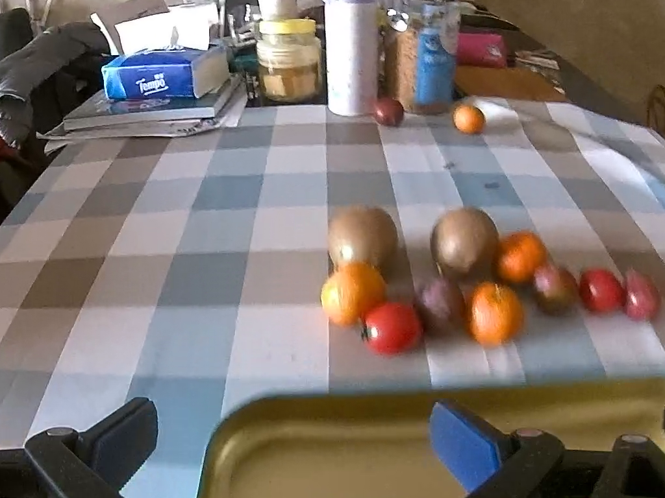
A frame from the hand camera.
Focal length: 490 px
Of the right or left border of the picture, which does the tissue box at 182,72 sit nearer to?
left
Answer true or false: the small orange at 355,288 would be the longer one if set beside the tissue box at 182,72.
false
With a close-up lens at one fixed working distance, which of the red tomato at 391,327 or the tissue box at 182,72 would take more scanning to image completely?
the tissue box
